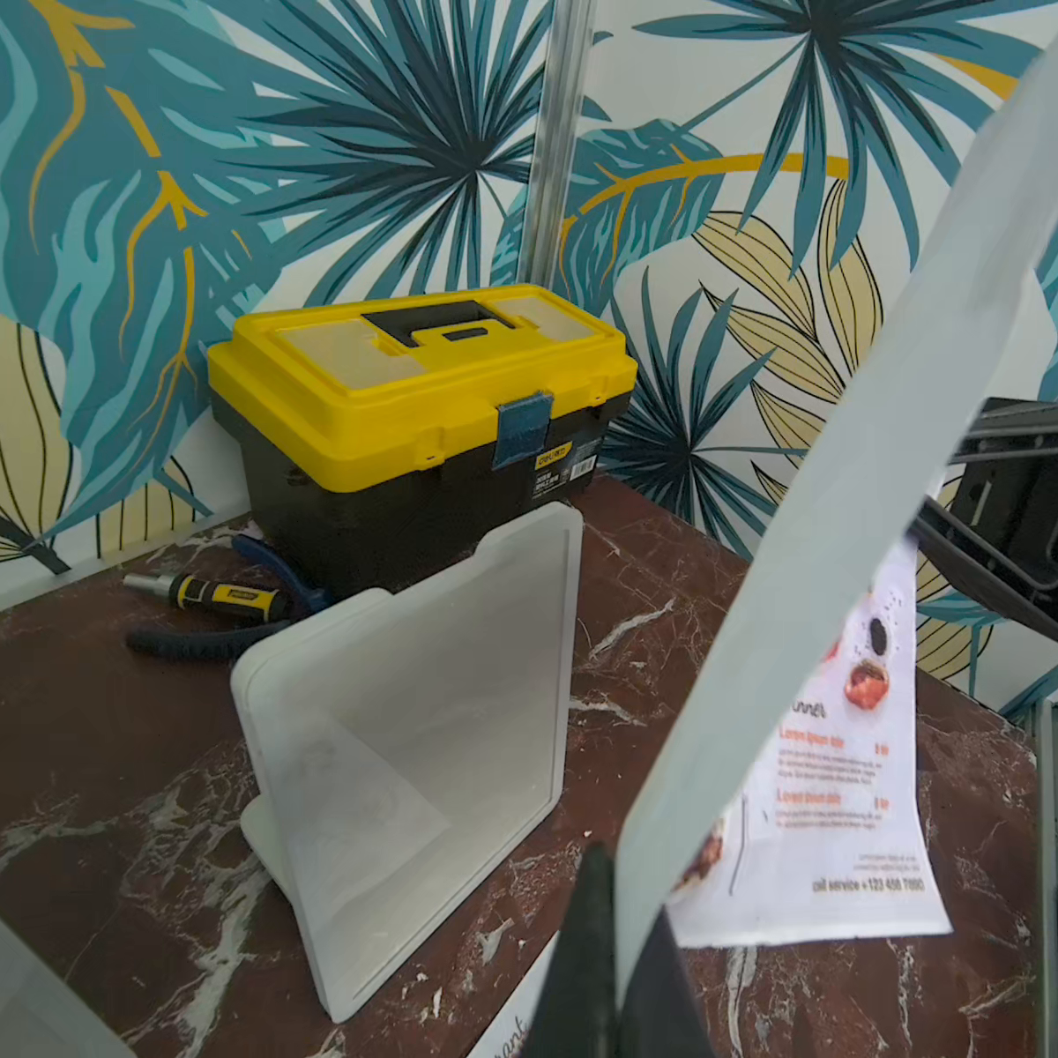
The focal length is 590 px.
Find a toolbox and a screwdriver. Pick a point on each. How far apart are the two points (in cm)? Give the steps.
Toolbox: pixel (416, 416), depth ≈ 42.8 cm
Screwdriver: pixel (193, 592), depth ≈ 44.4 cm
Gap across the image ≈ 21.1 cm
Depth gap = 44.4 - 42.8 = 1.6 cm
Distance = √(gap across the image² + depth gap²) = √(21.1² + 1.6²) = 21.2 cm
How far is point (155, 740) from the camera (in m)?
0.380
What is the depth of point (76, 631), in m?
0.421
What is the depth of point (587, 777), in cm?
44.0
